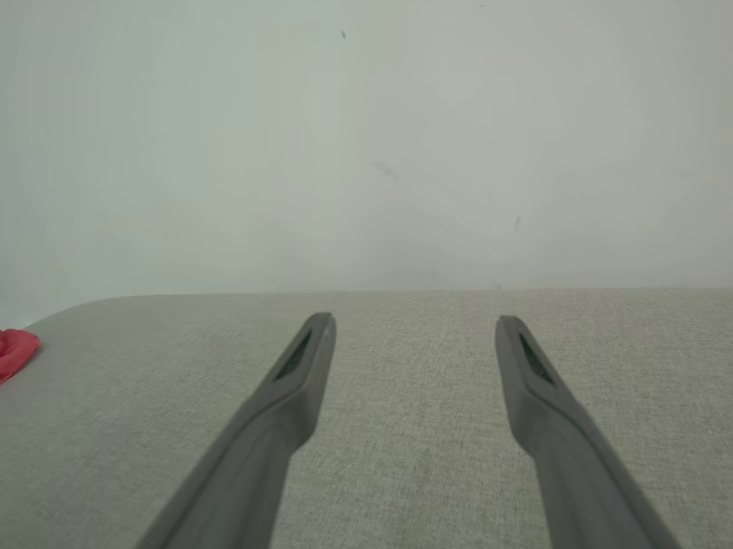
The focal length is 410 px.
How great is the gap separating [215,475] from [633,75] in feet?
1.540

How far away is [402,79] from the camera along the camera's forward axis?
0.456m

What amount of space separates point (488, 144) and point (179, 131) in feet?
1.428

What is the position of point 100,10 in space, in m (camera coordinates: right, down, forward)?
(-0.354, -0.353, 0.570)

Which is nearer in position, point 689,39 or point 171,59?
point 689,39

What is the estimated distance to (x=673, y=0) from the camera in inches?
12.86

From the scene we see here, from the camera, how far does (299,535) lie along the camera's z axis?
0.540ft

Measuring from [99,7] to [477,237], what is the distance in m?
0.587

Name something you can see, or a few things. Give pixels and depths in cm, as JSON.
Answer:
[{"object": "pale wall", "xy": [422, 134], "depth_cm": 47.4}]

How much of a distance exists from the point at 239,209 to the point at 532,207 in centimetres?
41.7

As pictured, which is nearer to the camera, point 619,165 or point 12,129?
point 619,165

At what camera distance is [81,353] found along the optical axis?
370mm

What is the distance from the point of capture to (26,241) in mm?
891

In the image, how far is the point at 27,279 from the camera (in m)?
0.954

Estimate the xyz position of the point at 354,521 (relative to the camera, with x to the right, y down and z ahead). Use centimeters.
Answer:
(-0.5, 9.8, 16.3)

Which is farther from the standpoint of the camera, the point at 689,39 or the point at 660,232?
the point at 660,232

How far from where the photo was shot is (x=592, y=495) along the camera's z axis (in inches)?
2.32

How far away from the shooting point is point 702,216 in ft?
1.287
